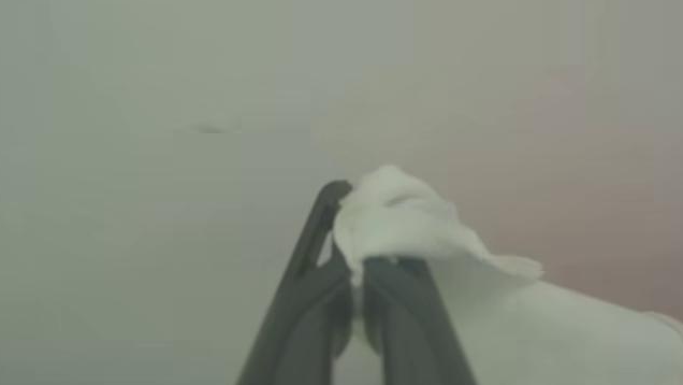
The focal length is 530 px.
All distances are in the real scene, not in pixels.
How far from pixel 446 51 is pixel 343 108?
0.204 feet

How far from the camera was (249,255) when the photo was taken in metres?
0.336

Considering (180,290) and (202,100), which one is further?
(180,290)

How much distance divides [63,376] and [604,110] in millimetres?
411

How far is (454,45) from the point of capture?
262 millimetres

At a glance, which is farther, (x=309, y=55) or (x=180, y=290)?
(x=180, y=290)

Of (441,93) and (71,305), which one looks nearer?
(441,93)

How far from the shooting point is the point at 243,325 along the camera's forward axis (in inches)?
14.49

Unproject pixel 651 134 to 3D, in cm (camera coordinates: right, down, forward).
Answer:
(17.2, -3.2, 28.1)

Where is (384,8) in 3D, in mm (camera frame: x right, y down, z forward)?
(21, -91, 255)

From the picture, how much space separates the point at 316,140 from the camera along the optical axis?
0.293 meters

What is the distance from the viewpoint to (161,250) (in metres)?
0.337

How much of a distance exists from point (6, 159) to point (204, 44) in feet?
0.460

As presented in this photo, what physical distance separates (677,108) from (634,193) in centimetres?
5.5

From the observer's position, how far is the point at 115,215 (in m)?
0.326

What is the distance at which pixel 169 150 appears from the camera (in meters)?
0.300

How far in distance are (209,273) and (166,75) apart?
13.1 centimetres

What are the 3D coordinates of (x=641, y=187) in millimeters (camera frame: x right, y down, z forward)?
(176, -3, 298)

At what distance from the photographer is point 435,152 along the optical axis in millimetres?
293

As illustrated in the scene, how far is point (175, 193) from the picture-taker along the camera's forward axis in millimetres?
315

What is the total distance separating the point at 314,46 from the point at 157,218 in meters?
0.144
